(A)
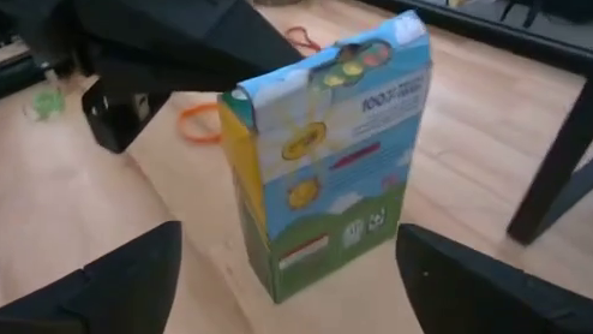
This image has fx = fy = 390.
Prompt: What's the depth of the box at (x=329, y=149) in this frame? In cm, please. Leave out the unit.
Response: 13.9

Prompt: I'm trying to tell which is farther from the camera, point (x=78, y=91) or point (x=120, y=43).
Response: point (x=78, y=91)

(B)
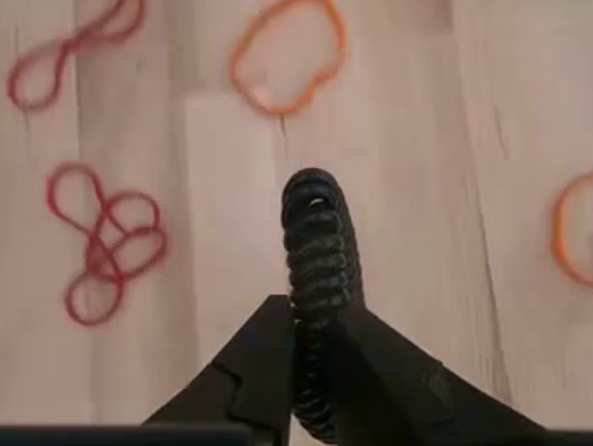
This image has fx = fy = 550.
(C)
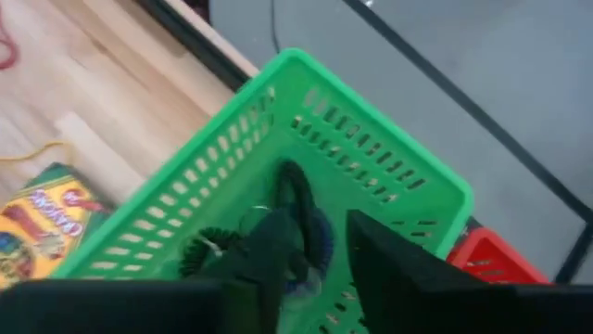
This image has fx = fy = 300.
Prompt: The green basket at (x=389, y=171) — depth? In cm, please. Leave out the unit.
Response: 15.9

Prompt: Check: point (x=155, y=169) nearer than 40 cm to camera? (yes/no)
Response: yes

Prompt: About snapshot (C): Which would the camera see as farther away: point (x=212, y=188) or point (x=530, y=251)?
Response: point (x=530, y=251)

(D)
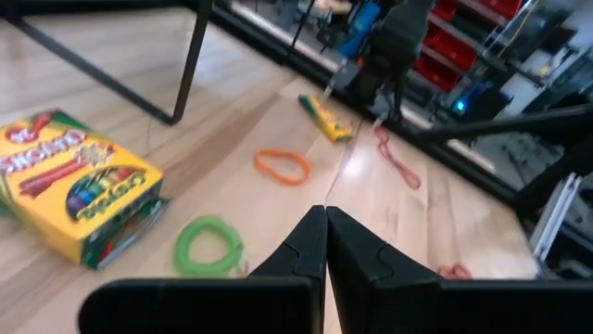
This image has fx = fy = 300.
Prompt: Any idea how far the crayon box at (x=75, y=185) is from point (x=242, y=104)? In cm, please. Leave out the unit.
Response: 24.2

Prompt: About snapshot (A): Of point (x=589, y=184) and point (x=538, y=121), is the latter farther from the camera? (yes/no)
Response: yes

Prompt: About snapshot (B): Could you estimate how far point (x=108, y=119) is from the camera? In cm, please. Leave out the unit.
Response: 25.6

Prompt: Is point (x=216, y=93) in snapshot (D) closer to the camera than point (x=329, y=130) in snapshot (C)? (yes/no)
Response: no

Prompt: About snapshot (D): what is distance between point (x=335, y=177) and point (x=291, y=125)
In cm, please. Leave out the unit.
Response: 10.1

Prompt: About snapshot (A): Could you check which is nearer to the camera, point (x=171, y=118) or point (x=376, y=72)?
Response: point (x=376, y=72)

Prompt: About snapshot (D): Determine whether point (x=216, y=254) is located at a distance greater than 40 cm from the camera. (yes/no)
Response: no

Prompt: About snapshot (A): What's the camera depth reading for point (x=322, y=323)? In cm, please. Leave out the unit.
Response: 24.2

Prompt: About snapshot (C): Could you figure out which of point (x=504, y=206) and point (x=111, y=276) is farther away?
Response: point (x=504, y=206)

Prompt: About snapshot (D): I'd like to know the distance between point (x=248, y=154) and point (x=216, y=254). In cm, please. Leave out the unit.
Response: 13.1

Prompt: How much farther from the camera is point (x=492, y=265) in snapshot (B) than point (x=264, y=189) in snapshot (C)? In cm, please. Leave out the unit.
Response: 7.4

